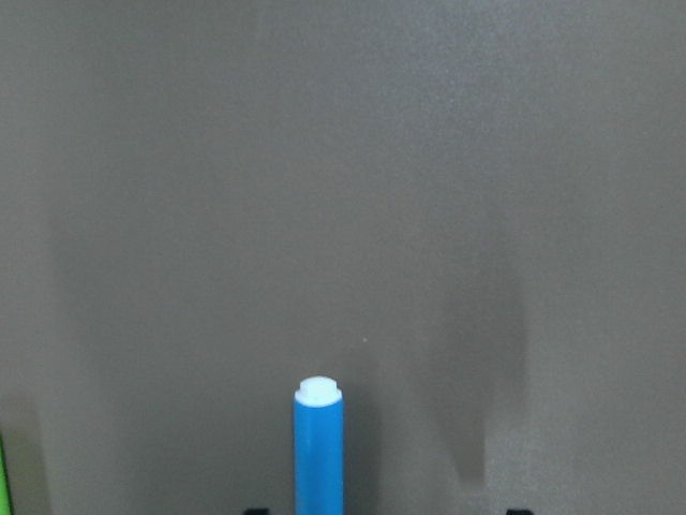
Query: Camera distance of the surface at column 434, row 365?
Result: about 6.4 inches
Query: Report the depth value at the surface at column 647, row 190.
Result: about 6.2 inches
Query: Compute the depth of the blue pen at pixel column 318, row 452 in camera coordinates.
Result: about 5.7 inches
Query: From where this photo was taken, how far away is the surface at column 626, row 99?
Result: about 6.2 inches
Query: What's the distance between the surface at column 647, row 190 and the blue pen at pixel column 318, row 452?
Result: about 5.2 inches
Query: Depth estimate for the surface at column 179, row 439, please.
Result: about 6.5 inches
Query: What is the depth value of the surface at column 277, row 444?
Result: about 6.5 inches
